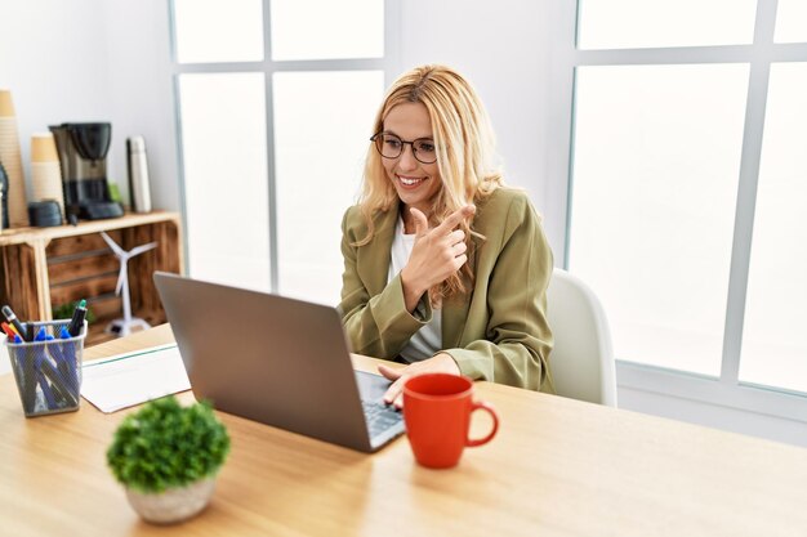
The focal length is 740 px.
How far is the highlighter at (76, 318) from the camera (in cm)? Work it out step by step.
Edge pixels: (85, 299), (71, 337)
Real span parallel to the image plane ≈ 6.1 cm
Apparent span = √((85 - 71)² + (337 - 299)²) = 40 px
Distance = focal length · real span / apparent span = 740 · 6.1 / 40 = 112.8 cm
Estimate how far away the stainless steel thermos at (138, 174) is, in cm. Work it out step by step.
Edge pixels: (134, 135), (141, 213)
Real span parallel to the image plane ≈ 33.2 cm
Apparent span = √((141 - 134)² + (213 - 135)²) = 78 px
Distance = focal length · real span / apparent span = 740 · 33.2 / 78 = 315.0 cm
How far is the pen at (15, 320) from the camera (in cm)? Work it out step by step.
Edge pixels: (2, 306), (27, 338)
Real span parallel to the image plane ≈ 6.1 cm
Apparent span = √((27 - 2)² + (338 - 306)²) = 41 px
Distance = focal length · real span / apparent span = 740 · 6.1 / 41 = 110.1 cm
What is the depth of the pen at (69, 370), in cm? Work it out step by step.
Edge pixels: (67, 328), (74, 405)
Real span parallel to the image plane ≈ 11.5 cm
Apparent span = √((74 - 67)² + (405 - 328)²) = 77 px
Distance = focal length · real span / apparent span = 740 · 11.5 / 77 = 110.5 cm
